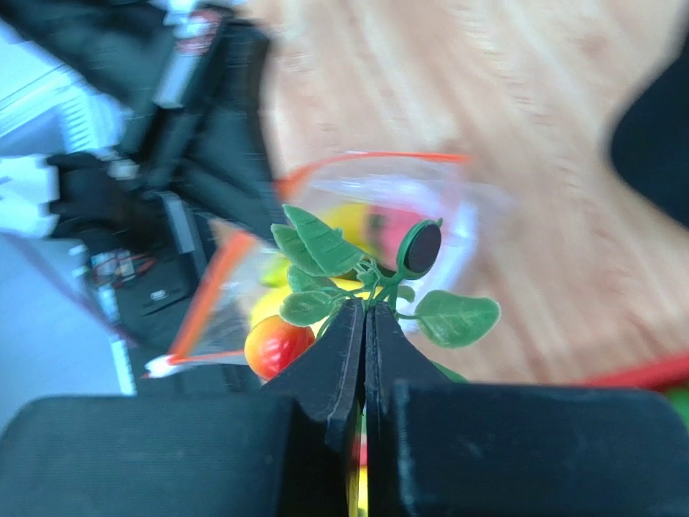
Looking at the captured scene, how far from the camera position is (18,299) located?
625mm

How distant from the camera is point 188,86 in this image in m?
0.224

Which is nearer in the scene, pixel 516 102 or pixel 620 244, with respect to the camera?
pixel 620 244

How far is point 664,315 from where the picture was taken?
0.401m

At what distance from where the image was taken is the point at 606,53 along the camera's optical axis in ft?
1.509

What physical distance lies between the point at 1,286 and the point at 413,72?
608mm

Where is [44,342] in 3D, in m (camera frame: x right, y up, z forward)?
(-0.379, -0.106, 0.597)

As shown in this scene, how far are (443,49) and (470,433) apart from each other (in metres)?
0.553

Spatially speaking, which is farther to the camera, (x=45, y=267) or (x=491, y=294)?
(x=45, y=267)

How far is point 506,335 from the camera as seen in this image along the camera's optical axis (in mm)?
439

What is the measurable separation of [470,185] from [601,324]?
0.184 metres

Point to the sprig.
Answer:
(375, 282)

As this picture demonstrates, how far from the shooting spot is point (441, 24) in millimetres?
522

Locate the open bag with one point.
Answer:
(369, 182)

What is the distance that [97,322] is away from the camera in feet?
1.898

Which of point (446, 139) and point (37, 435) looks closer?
point (37, 435)

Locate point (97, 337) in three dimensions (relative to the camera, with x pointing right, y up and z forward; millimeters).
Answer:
(-301, -97, 574)

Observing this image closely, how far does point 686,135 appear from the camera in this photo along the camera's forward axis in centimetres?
39.6

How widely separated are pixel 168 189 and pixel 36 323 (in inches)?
18.48
